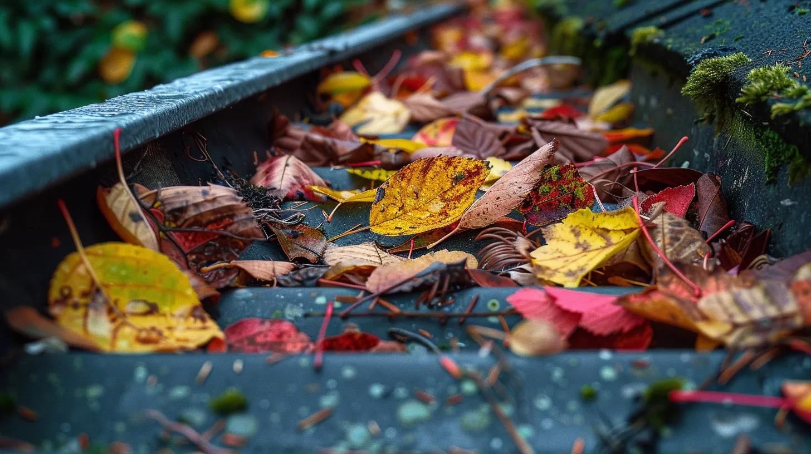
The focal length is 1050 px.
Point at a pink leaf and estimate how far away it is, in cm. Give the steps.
Position in the image: (672, 200)
Opposite edges: (640, 207), (695, 195)
Size in the image = √((695 − 640)² + (207 − 195)²) = 56 px
Physical size ≈ 2.7 cm
Distance = focal length × physical size / size in the image = 1050 × 2.7 / 56 = 50.6 cm
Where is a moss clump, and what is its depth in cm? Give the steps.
Position in the image: (712, 77)
Opposite edges: (686, 95), (743, 53)
Size in the image = √((743 − 686)² + (95 − 53)²) = 71 px
Physical size ≈ 3.5 cm
Distance = focal length × physical size / size in the image = 1050 × 3.5 / 71 = 51.8 cm
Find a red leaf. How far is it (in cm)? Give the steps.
Position in the image: (266, 336)
Opposite edges: (225, 332), (311, 342)
Size in the image = √((311 − 225)² + (342 − 332)²) = 87 px
Physical size ≈ 3.4 cm
Distance = focal length × physical size / size in the image = 1050 × 3.4 / 87 = 41.0 cm
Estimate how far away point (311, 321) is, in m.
0.427
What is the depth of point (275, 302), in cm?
43.5
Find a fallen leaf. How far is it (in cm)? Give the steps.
Position in the image: (129, 301)
Opposite edges: (53, 278), (221, 331)
Size in the image = √((221 − 53)² + (331 − 278)²) = 176 px
Physical size ≈ 6.8 cm
Distance = focal length × physical size / size in the image = 1050 × 6.8 / 176 = 40.6 cm
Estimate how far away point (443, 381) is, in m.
0.368
